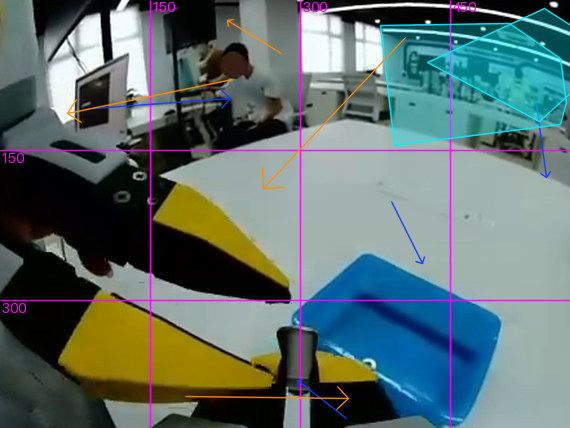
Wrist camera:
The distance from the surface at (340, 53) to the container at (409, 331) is 6173mm.
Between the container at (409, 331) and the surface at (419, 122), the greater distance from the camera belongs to the surface at (419, 122).
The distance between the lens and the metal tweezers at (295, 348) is 95mm.
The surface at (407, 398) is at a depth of 156mm.
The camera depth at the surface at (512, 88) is 2955mm.
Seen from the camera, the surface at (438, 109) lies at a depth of 2082mm.
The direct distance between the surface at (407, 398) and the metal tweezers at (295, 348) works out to 138mm.
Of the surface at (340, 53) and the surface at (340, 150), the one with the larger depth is the surface at (340, 53).
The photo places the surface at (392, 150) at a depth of 755mm.
